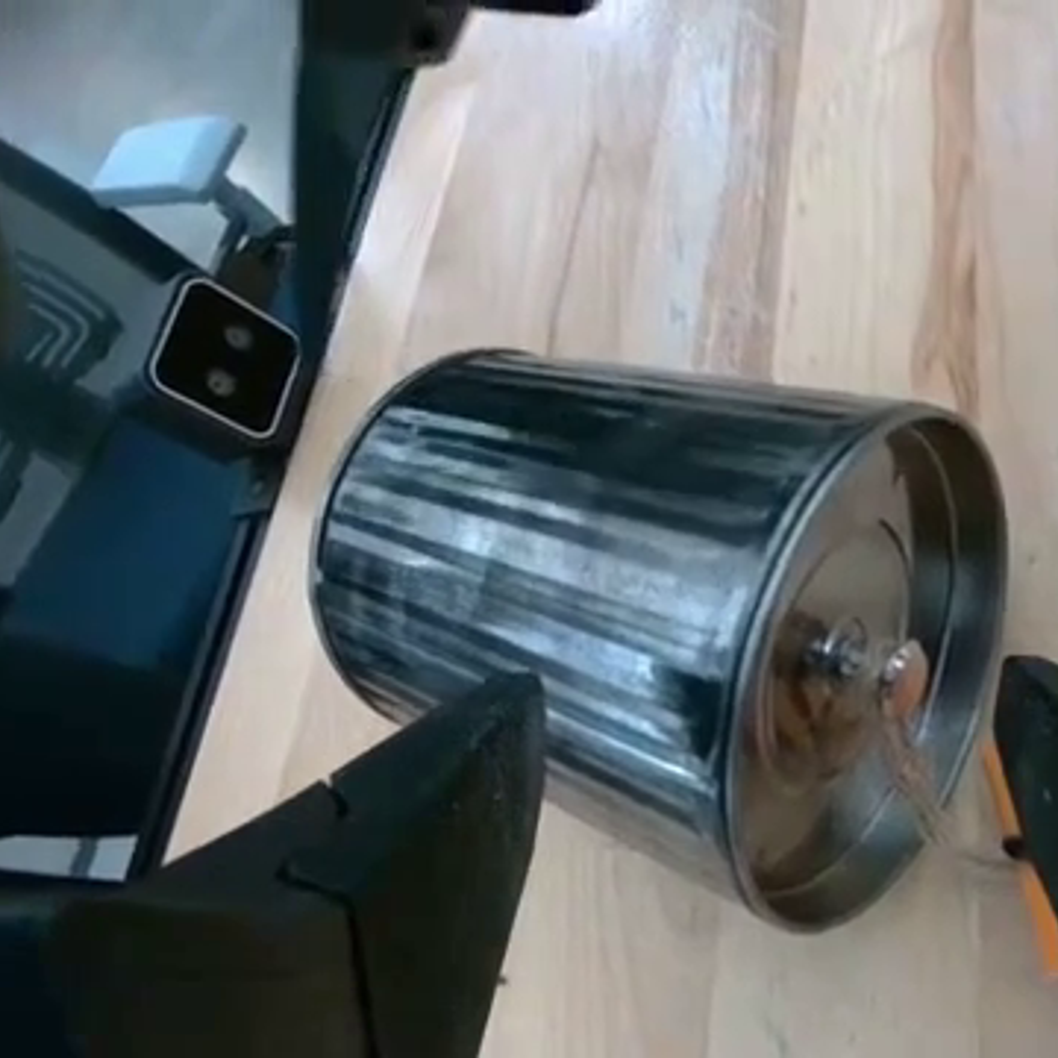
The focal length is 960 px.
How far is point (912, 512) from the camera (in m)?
0.148
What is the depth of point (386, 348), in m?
0.321
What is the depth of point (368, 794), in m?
0.071
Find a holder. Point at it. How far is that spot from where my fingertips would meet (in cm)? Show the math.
Where the fingertips would meet: at (766, 700), depth: about 10.9 cm
Holder: at (645, 662), depth: about 11.5 cm
Forward = object depth - fingertip depth = 11.5 - 10.9 = 0.6 cm
Right of the fingertips: about -1.4 cm
Down from the fingertips: about -0.3 cm
Total distance = sqrt(forward^2 + right^2 + down^2) = sqrt(0.6^2 + (-1.4)^2 + (-0.3)^2) = 1.6 cm
